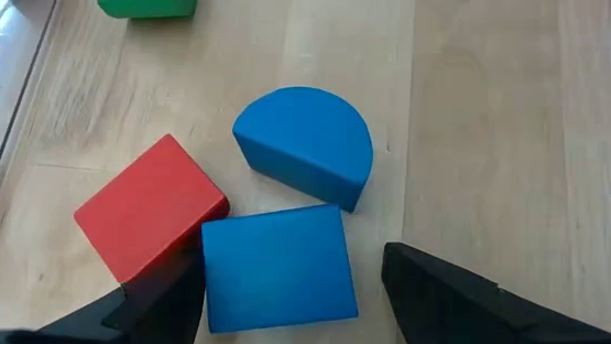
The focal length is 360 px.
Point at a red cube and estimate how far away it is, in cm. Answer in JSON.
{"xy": [151, 207], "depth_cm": 9.9}
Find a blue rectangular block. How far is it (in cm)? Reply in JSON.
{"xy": [277, 268], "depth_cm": 8.9}
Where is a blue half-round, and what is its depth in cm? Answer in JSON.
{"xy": [308, 144], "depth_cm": 9.0}
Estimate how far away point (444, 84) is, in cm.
12.0
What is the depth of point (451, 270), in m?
0.084
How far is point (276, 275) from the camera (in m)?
0.089
